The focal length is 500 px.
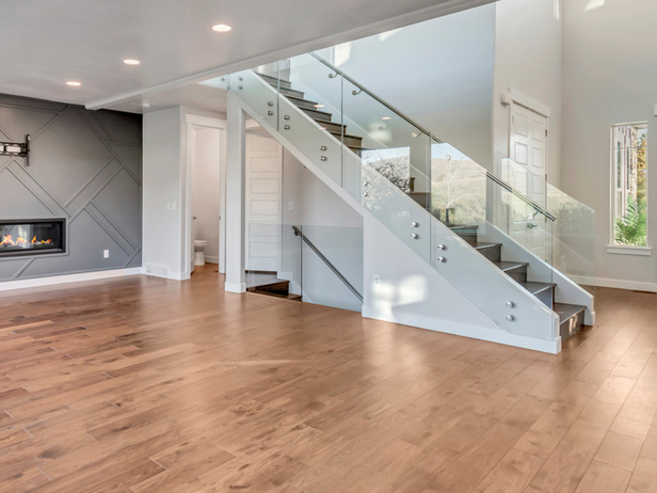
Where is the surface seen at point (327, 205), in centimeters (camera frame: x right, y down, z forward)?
(-4, -59, 706)

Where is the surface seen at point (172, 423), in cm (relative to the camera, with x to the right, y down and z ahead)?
(-85, 95, 266)

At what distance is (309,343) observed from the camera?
427 cm

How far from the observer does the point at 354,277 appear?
570 centimetres

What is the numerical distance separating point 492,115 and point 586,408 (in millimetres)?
3735

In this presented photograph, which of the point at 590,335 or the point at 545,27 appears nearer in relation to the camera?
the point at 590,335

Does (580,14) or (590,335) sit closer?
(590,335)

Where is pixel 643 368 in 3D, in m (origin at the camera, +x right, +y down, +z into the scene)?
(2.23, 0.86, 4.09)

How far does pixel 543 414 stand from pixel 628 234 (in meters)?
5.59

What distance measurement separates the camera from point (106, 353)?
3.71 m

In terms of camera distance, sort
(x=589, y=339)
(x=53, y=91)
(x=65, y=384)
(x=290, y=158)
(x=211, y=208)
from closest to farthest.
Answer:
(x=65, y=384) < (x=589, y=339) < (x=53, y=91) < (x=290, y=158) < (x=211, y=208)

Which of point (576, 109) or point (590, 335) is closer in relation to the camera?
point (590, 335)

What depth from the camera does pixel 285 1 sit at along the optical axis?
11.2 feet

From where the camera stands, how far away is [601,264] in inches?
312

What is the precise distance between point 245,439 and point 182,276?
501cm

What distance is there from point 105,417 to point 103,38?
312 cm

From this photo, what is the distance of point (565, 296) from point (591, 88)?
3.78 meters

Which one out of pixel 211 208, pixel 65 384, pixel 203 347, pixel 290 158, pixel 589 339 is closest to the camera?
pixel 65 384

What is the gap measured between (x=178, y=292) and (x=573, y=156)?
20.0ft

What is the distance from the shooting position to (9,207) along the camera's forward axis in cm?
603

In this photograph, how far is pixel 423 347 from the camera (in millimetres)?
4312

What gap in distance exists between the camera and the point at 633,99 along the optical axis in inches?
295

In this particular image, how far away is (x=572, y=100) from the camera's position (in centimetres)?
796
